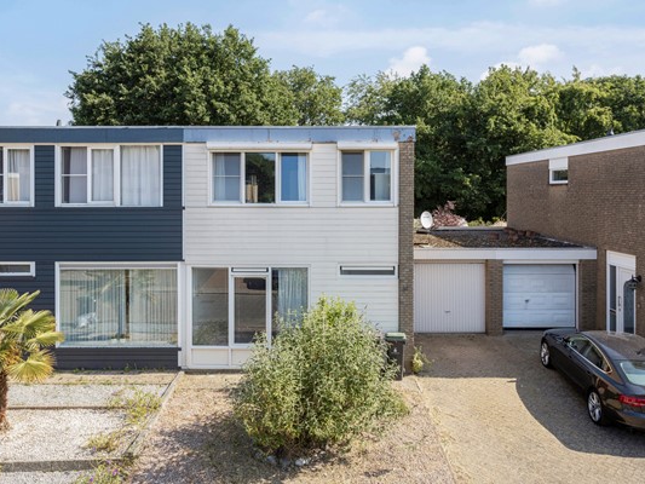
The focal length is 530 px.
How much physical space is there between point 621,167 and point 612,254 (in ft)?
8.49

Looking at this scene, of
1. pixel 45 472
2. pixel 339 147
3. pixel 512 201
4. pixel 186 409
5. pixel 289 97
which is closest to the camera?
pixel 45 472

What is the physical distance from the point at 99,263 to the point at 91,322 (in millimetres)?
1528

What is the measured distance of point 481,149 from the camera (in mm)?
34660

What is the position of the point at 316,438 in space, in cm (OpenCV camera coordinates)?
(-10, 320, 865)

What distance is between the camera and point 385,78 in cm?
4814

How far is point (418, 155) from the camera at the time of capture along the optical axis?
119 feet

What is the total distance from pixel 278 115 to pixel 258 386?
95.8ft

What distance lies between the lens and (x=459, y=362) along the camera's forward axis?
1422 cm

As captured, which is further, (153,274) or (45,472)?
(153,274)

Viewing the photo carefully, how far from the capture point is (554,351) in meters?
12.9

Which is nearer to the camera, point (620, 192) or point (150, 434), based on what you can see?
point (150, 434)

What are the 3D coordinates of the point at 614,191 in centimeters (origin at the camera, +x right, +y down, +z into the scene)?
(846, -146, 1543)

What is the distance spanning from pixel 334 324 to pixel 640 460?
573 cm

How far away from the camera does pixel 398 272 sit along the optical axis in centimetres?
1322

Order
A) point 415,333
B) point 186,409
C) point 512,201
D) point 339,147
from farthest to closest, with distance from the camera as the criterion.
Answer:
point 512,201 > point 415,333 > point 339,147 > point 186,409

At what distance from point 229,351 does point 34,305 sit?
196 inches

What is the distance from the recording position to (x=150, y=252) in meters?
13.2

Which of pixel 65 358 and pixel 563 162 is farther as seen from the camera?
pixel 563 162

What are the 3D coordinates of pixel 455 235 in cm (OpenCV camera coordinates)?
(528, -27, 2105)

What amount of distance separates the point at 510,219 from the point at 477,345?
10.0 meters

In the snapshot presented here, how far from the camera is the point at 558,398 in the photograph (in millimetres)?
11752

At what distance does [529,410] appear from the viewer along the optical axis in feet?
36.5
